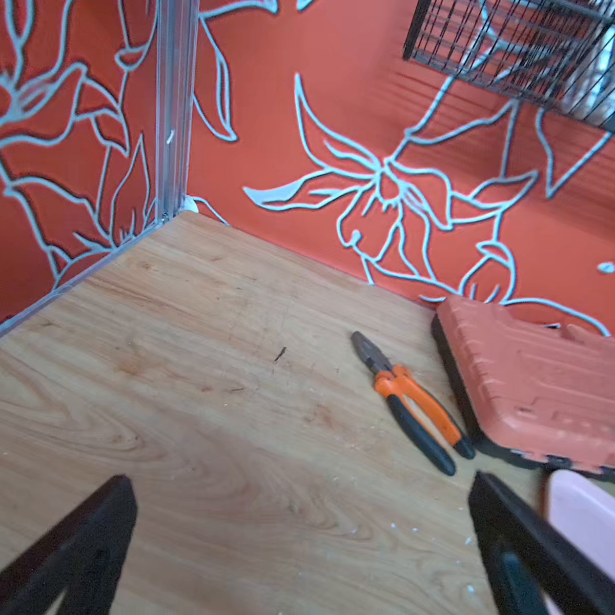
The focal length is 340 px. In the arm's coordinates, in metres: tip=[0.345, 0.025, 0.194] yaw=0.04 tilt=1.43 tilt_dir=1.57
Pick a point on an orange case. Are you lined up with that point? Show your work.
Orange case: at (573, 393)
Going straight down, the gripper lands: below the image
Error right in the image ≈ 0.333 m
Error up in the image ≈ 0.191 m
Image right, in the arm's axes = (cos(yaw), sin(yaw)) = (cos(0.04), sin(0.04)) = (0.999, 0.040)
Image up, in the arm's axes = (-sin(yaw), cos(yaw)) = (-0.040, 0.999)
Move = error right * image right + error up * image up = 0.333 * (0.999, 0.040) + 0.191 * (-0.040, 0.999) = (0.325, 0.204) m
New position = tip + move = (0.345, 0.025) + (0.325, 0.204) = (0.670, 0.229) m
Distance to move = sqrt(0.325^2 + 0.204^2) = 0.384 m
Lined up (within 0.02 m)? 0.384 >= 0.02, so no
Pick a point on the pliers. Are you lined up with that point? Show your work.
Pliers: at (387, 384)
Going straight down, the gripper lands: below the image
Error right in the image ≈ 0.142 m
Error up in the image ≈ 0.195 m
Image right, in the arm's axes = (cos(yaw), sin(yaw)) = (cos(0.04), sin(0.04)) = (0.999, 0.040)
Image up, in the arm's axes = (-sin(yaw), cos(yaw)) = (-0.040, 0.999)
Move = error right * image right + error up * image up = 0.142 * (0.999, 0.040) + 0.195 * (-0.040, 0.999) = (0.134, 0.200) m
New position = tip + move = (0.345, 0.025) + (0.134, 0.200) = (0.479, 0.225) m
Distance to move = sqrt(0.134^2 + 0.200^2) = 0.241 m
Lined up (within 0.02 m)? 0.241 >= 0.02, so no
